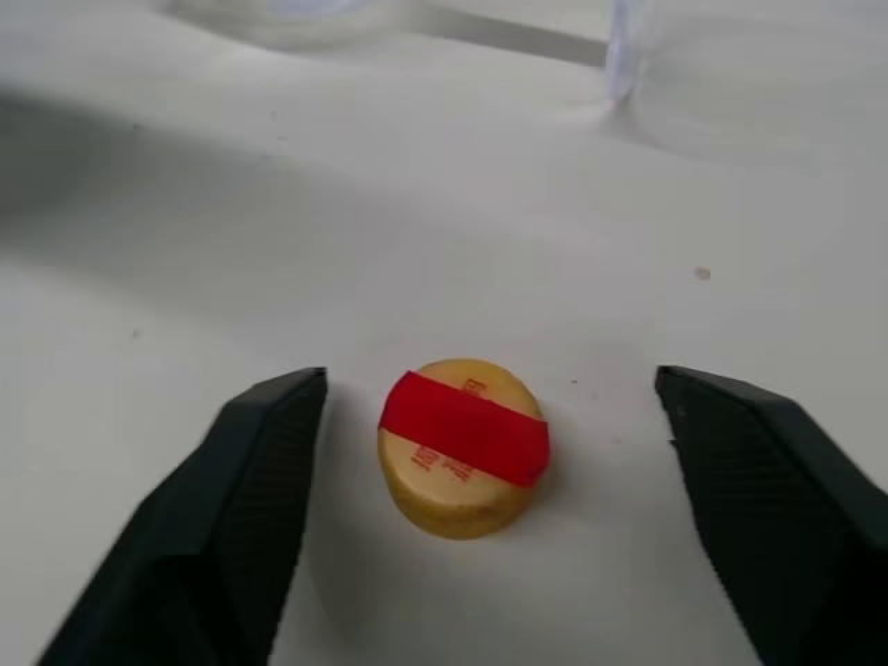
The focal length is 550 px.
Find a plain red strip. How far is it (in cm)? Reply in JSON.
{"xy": [464, 426], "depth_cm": 9.3}
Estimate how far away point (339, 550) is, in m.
0.10
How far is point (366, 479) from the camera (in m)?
0.10
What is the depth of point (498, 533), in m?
0.10
